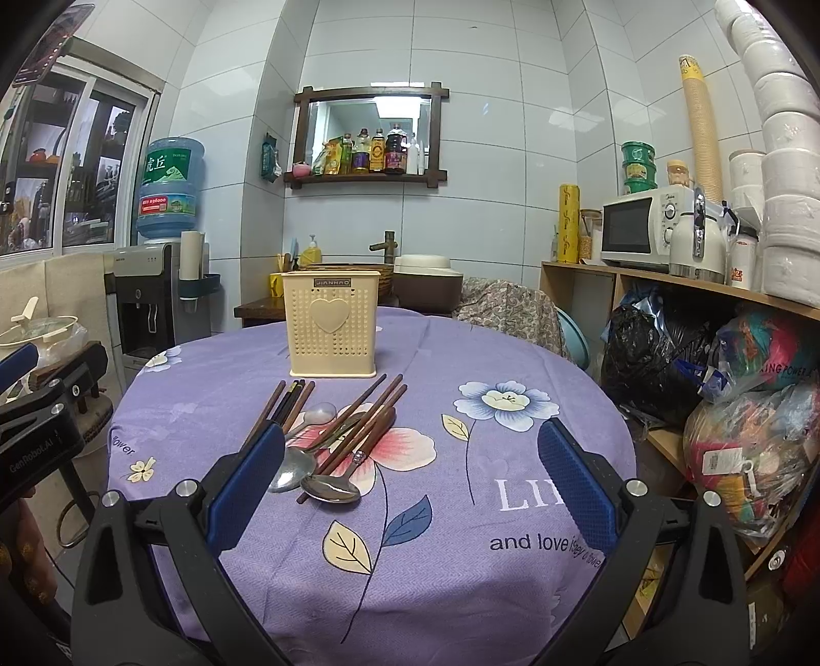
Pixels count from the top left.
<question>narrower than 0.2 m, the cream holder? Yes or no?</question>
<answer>yes</answer>
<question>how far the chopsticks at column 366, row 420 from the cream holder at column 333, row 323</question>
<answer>roughly 0.160 m</answer>
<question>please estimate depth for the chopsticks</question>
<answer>roughly 0.347 m</answer>
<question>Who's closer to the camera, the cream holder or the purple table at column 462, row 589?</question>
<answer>the purple table</answer>
